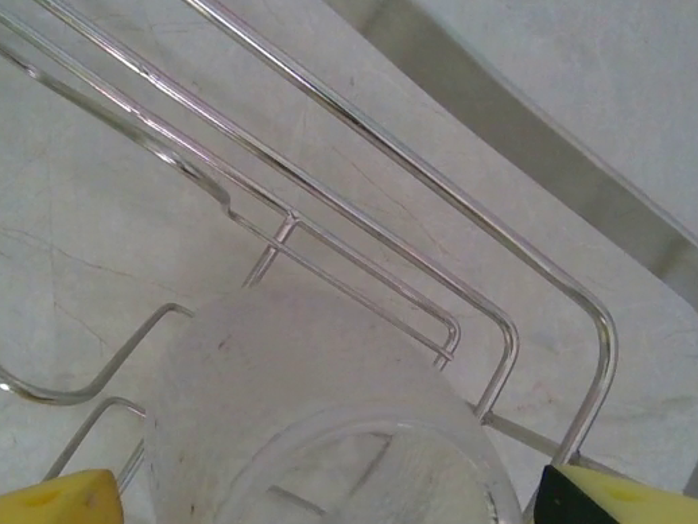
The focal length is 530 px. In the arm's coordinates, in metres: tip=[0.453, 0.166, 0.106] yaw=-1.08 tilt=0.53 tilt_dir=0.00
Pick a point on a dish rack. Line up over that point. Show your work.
Dish rack: at (107, 104)
Spot straight below the gripper: (259, 403)
Error right in the image ≈ -0.047 m
Error up in the image ≈ 0.097 m
Image right, in the arm's axes = (cos(yaw), sin(yaw)) = (cos(-1.08), sin(-1.08)) = (0.471, -0.882)
Image up, in the arm's axes = (-sin(yaw), cos(yaw)) = (0.882, 0.471)
Move = error right × image right + error up × image up = -0.047 × (0.471, -0.882) + 0.097 × (0.882, 0.471) = (0.063, 0.087) m
New position = tip + move = (0.453, 0.166) + (0.063, 0.087) = (0.516, 0.253) m
Distance to move = √(0.063² + 0.087²) = 0.107 m
Lined up to begin with (within 0.02 m)? 0.107 ≥ 0.02, so no
